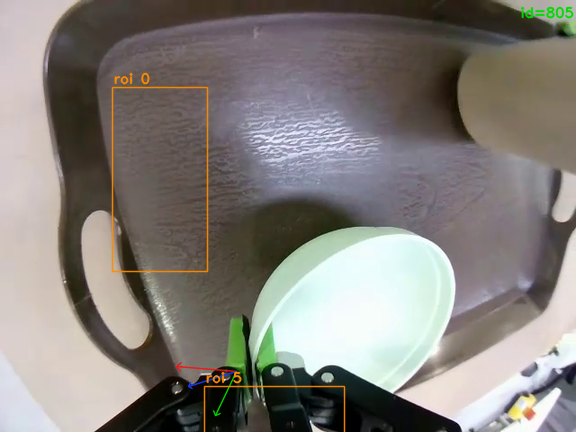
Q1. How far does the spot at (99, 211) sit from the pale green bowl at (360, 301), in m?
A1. 0.150 m.

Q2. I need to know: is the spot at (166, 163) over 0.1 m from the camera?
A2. Yep.

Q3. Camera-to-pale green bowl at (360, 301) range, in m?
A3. 0.175 m.

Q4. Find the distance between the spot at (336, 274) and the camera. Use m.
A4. 0.166 m.

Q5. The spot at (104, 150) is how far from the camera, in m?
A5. 0.149 m.

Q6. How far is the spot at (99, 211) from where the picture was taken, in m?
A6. 0.154 m.

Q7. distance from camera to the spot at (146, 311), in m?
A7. 0.183 m.

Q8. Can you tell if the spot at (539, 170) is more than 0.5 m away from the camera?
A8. Nope.

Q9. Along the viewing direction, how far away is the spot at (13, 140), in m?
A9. 0.135 m.

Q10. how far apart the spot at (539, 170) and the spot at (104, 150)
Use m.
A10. 0.329 m.

